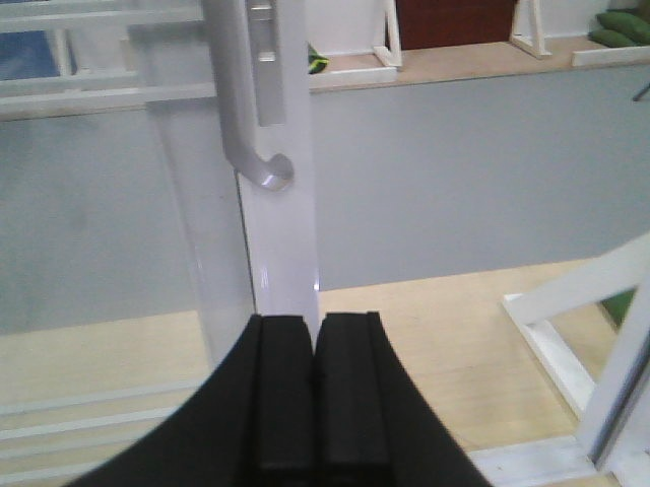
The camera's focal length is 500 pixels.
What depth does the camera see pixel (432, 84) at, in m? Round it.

It's about 2.8m away.

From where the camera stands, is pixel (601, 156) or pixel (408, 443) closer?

Closer: pixel (408, 443)

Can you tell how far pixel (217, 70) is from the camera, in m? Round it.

The camera is 0.4m from pixel (217, 70).

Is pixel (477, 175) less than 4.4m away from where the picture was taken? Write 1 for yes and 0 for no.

1

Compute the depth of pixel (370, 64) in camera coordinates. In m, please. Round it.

3.0m, roughly.

